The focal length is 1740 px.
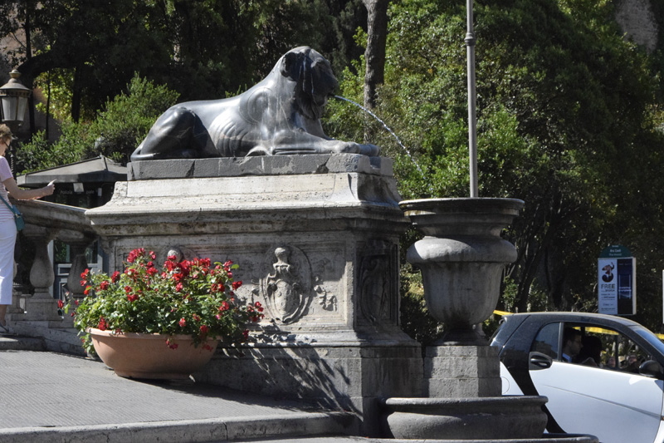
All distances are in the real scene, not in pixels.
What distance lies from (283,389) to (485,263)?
5.64ft

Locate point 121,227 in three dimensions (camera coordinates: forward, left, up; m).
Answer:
(13.35, 1.61, -0.04)

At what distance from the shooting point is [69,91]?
60.6 m

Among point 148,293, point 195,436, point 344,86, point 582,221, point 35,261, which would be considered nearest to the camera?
point 195,436

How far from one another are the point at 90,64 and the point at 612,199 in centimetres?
1532

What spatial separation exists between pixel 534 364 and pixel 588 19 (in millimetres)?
36395

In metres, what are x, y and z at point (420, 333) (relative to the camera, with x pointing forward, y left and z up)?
(28.67, -1.45, -1.84)

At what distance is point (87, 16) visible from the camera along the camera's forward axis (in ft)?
156

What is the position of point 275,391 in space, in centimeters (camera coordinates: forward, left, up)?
(1248, 40, -121)

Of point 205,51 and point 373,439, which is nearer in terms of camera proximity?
point 373,439

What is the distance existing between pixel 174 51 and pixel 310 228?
130ft

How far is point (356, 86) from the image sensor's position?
56.4 metres

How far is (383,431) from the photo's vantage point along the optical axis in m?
11.9

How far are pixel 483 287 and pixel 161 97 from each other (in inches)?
1201

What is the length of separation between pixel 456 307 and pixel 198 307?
179 centimetres

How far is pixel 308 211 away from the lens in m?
12.4

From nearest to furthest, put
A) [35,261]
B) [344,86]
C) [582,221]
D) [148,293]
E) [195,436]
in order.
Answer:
[195,436], [148,293], [35,261], [582,221], [344,86]

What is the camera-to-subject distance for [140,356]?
11909 millimetres

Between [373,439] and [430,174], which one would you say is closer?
[373,439]

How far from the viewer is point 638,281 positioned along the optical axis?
48.6m

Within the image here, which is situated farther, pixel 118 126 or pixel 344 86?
pixel 344 86

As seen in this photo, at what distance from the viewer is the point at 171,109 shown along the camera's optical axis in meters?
13.8

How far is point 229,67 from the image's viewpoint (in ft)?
164
